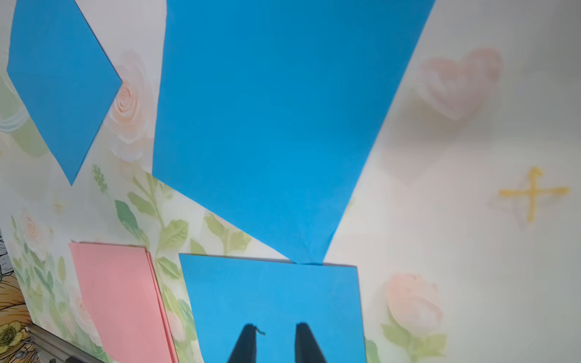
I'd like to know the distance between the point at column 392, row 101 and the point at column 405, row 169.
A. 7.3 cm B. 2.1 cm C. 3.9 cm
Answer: C.
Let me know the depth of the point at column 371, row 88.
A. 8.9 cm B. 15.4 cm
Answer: B.
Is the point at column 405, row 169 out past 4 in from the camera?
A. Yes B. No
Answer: A.
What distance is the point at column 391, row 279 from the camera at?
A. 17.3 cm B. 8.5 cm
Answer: A.
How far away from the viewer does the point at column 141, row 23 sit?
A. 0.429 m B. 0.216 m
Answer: B.
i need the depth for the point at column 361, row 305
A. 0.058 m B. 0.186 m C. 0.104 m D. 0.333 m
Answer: B.
